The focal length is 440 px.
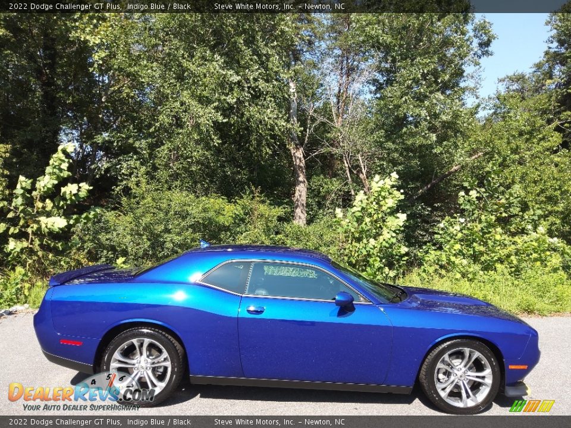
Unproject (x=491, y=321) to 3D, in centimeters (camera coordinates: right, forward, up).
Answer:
(185, 394, -97)

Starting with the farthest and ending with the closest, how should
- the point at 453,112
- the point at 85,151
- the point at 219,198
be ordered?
the point at 85,151, the point at 453,112, the point at 219,198

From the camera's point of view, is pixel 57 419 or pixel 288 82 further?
pixel 288 82

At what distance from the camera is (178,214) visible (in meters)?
10.0

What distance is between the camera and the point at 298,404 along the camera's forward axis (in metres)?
3.88

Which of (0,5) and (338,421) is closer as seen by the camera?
(338,421)

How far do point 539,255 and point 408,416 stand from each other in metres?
6.93

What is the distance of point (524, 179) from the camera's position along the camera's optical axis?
48.5ft

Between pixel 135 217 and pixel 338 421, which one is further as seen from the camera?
pixel 135 217

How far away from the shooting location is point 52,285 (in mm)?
4152

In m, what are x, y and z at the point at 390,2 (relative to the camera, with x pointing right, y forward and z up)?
(3.67, 15.30, 7.41)

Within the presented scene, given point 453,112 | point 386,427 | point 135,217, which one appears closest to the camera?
point 386,427

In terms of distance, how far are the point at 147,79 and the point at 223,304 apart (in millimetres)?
11941

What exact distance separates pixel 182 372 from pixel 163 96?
12.1 meters

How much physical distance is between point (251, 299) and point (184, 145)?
33.2 ft

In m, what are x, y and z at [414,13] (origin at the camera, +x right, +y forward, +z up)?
(4.35, 14.72, 6.75)

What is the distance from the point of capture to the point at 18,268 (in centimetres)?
786

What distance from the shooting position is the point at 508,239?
9.64 meters

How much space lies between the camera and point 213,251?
4.28 meters

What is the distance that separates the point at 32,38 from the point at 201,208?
10682 mm

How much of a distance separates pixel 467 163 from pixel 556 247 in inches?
290

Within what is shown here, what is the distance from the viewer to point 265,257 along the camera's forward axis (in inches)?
165

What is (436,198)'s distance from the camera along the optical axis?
1900 centimetres
